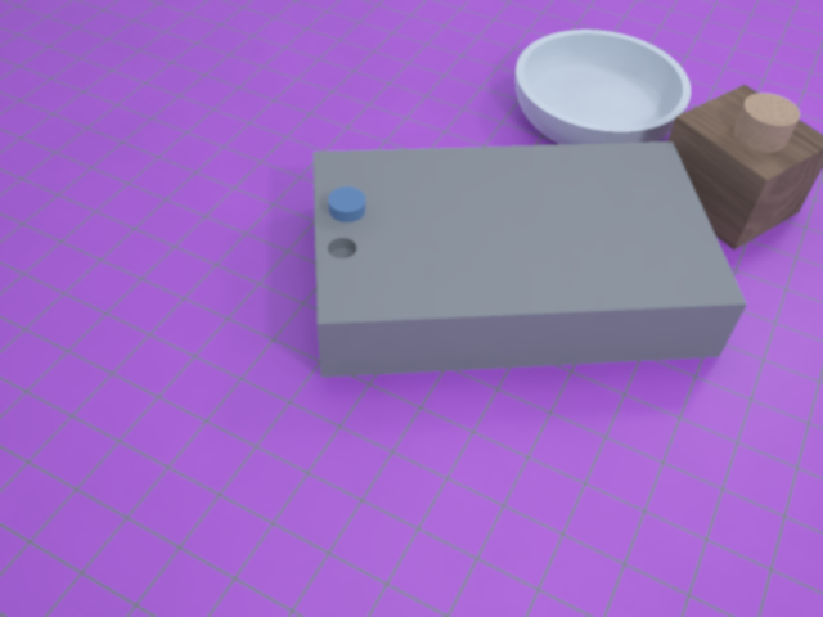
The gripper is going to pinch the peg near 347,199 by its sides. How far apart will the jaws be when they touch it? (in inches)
0.7 inches.
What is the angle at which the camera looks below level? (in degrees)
49 deg.
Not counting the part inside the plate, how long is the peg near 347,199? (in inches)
0.3 inches.
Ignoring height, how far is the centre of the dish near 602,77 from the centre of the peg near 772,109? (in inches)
4.3 inches.
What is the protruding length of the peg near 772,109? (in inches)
0.7 inches.
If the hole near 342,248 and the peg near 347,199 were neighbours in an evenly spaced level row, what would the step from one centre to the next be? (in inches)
1.0 inches.
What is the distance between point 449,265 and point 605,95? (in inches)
8.6 inches.
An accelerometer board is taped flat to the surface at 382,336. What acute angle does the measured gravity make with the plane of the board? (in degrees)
0 deg.
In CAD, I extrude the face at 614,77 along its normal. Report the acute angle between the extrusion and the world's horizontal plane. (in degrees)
90 deg.
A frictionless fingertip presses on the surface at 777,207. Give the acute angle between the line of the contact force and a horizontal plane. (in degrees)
0 deg.
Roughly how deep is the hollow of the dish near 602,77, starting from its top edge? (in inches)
0.8 inches.
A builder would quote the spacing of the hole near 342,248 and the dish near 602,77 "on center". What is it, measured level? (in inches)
8.9 inches.
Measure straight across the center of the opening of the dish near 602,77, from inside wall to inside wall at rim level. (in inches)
3.9 inches.
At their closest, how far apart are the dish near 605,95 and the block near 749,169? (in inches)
0.7 inches.
